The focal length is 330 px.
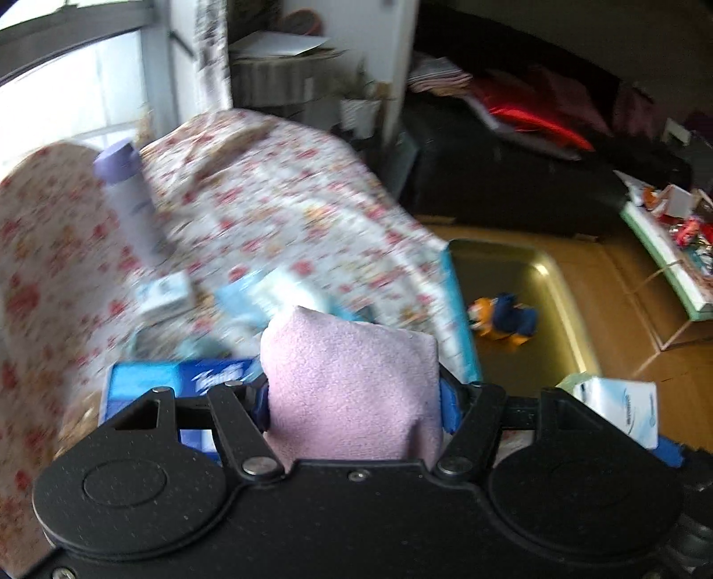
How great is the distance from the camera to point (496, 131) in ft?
2.93

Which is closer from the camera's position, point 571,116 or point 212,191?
point 212,191

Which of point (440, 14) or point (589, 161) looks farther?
point (440, 14)

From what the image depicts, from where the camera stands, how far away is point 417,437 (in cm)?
10.3

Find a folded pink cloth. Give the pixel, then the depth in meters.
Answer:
[352, 383], 0.110 meters

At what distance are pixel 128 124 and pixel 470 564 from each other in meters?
1.56

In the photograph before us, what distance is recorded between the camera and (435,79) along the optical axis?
1.07 metres

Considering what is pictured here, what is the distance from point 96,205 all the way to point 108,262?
0.10 metres

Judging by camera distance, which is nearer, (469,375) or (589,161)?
(469,375)

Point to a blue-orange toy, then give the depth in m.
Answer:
(506, 318), 0.372 m

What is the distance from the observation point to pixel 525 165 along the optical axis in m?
0.94

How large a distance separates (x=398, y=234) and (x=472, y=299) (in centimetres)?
14.1

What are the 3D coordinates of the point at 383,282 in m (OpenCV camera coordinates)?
(0.032, -0.009, 0.425)

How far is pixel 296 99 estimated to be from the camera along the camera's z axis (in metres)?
0.81

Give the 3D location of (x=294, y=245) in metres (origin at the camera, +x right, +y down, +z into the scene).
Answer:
(-0.088, -0.060, 0.452)

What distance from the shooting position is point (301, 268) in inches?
16.77

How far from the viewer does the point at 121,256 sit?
1.288ft

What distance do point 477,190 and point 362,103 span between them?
18.80 inches

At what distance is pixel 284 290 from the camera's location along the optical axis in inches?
12.04
